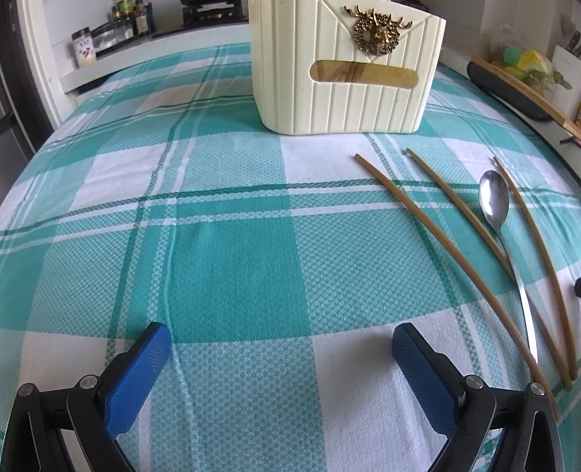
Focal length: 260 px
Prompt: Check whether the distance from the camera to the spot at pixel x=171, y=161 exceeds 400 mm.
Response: Nope

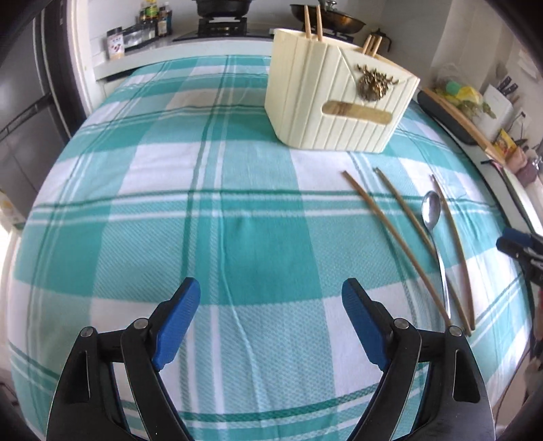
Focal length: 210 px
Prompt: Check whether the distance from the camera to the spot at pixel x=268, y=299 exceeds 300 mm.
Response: Nope

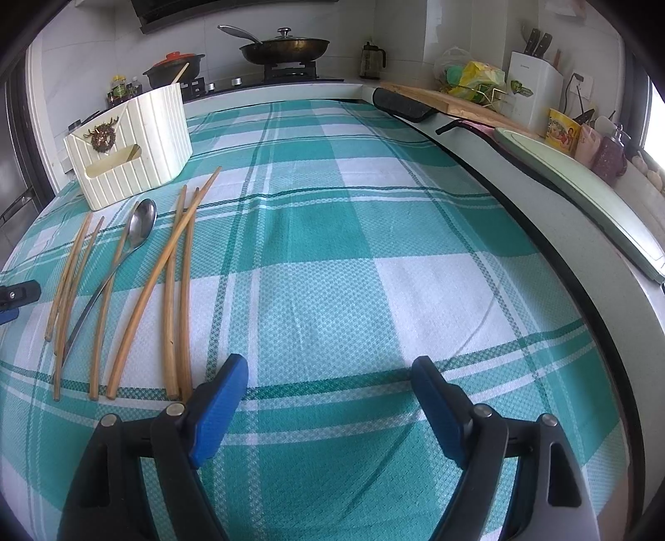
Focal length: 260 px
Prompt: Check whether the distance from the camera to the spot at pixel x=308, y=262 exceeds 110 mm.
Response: Yep

